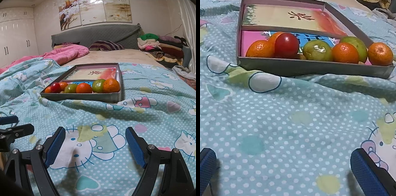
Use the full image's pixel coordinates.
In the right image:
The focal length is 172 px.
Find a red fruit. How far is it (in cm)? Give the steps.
Position in the image: (286, 44)
Endpoints: (274, 45), (299, 45)
Size in the image = 299 - 274 = 25 px
True size ~ 2.8 cm
Depth = focal length * true size / size in the image = 172 * 2.8 / 25 = 19.3 cm
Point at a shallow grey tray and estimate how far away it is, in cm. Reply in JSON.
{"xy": [314, 69], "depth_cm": 19.2}
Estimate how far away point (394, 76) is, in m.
0.232
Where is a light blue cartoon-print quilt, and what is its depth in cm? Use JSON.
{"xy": [203, 101], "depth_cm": 14.6}
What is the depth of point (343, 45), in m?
0.204
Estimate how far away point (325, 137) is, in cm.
15.5
